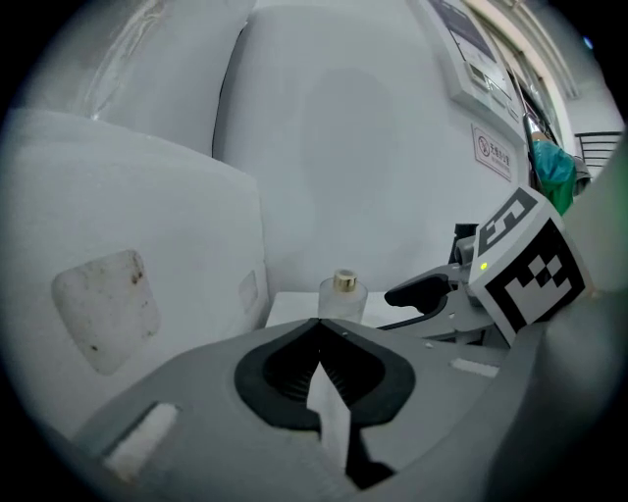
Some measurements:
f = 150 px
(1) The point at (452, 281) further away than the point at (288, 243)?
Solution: nope
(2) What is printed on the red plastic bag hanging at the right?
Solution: The bag is green, with no readable print.
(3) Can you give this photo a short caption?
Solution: Gripper facing a clear, gold-topped container
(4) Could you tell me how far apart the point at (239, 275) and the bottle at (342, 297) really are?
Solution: roughly 14.0 centimetres
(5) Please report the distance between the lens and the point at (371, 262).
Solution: roughly 30.0 centimetres
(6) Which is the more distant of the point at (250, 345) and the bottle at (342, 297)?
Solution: the bottle at (342, 297)
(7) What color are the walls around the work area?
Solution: White or pale grey
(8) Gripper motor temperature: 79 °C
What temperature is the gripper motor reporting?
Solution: The gripper motor is reporting 79 °C.
